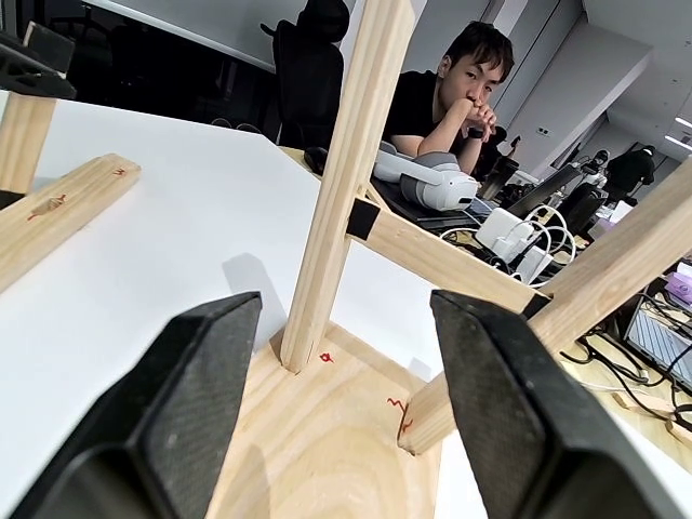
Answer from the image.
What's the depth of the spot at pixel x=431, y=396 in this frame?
That's 8.3in.
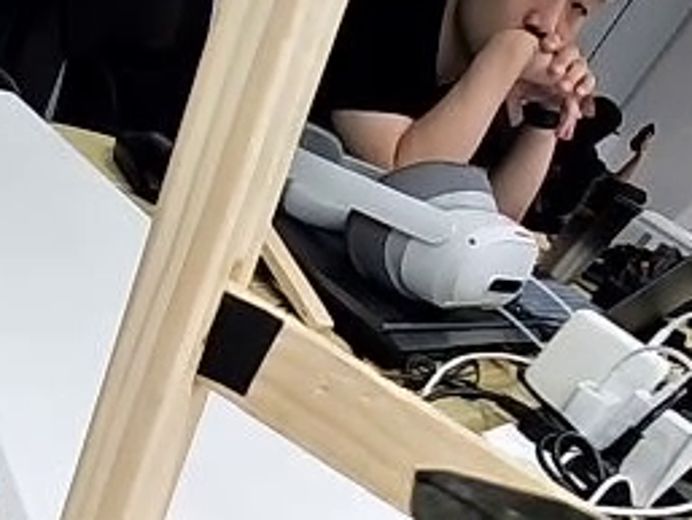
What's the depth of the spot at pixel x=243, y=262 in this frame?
That's 7.8in.
